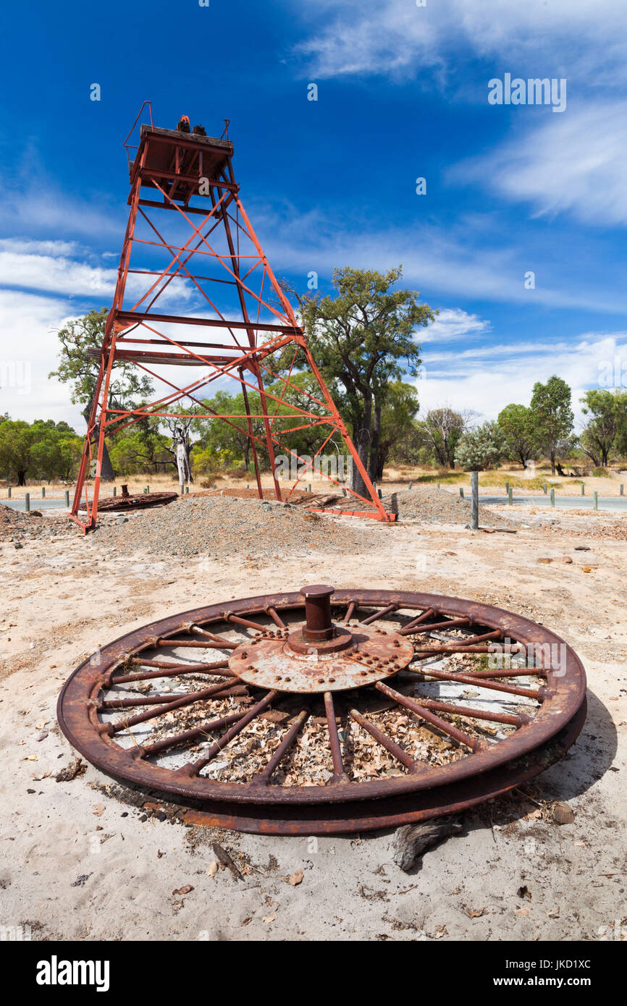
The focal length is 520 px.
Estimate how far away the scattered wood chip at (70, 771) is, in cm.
318.6
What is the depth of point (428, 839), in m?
2.42
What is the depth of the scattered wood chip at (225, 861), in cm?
240.6
